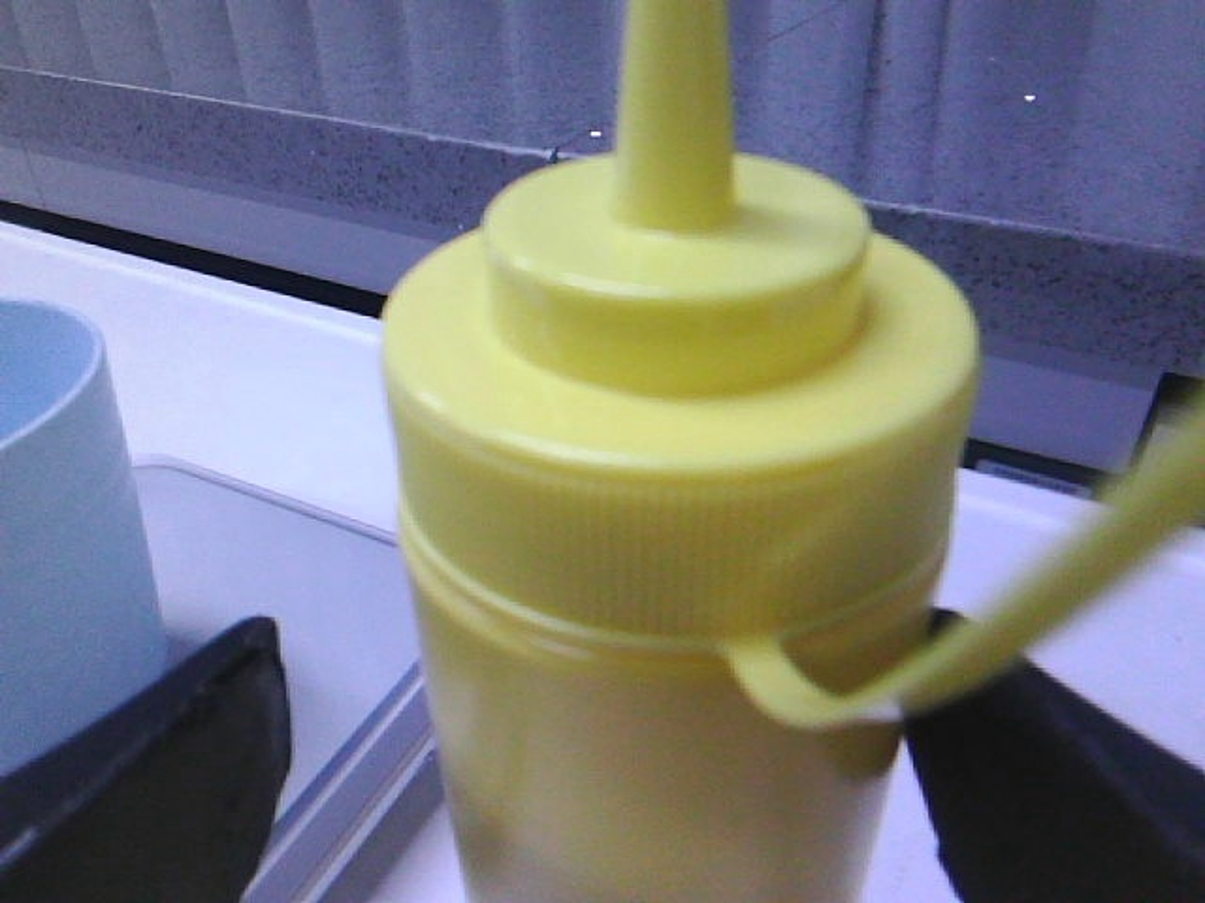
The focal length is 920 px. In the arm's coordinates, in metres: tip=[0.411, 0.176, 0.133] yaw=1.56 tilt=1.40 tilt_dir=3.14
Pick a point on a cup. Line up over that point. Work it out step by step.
Cup: at (81, 629)
Spot straight below the gripper: (620, 684)
Error right in the image ≈ -0.106 m
Error up in the image ≈ 0.053 m
Image right, in the arm's axes = (cos(yaw), sin(yaw)) = (cos(1.56), sin(1.56)) = (0.011, 1.000)
Image up, in the arm's axes = (-sin(yaw), cos(yaw)) = (-1.000, 0.011)
Move = error right * image right + error up * image up = -0.106 * (0.011, 1.000) + 0.053 * (-1.000, 0.011) = (-0.054, -0.105) m
Goal = tip + move = (0.411, 0.176) + (-0.054, -0.105) = (0.357, 0.071) m
Length of the move = sqrt((-0.054)^2 + (-0.105)^2) = 0.118 m
Lined up to begin with (within 0.02 m)? 0.118 >= 0.02, so no
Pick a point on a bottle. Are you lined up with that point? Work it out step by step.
Bottle: at (684, 394)
Spot straight below the gripper: (620, 684)
Error right in the image ≈ 0.006 m
Error up in the image ≈ -0.015 m, ignoring height (the point only appears above the landing spot because of the viewpoint)
Image right, in the arm's axes = (cos(yaw), sin(yaw)) = (cos(1.56), sin(1.56)) = (0.011, 1.000)
Image up, in the arm's axes = (-sin(yaw), cos(yaw)) = (-1.000, 0.011)
Move = error right * image right + error up * image up = 0.006 * (0.011, 1.000) + (-0.015) * (-1.000, 0.011) = (0.015, 0.006) m
Goal = tip + move = (0.411, 0.176) + (0.015, 0.006) = (0.426, 0.182) m
Length of the move = sqrt(0.015^2 + 0.006^2) = 0.016 m
Lined up (within 0.02 m)? 0.016 < 0.02, so yes
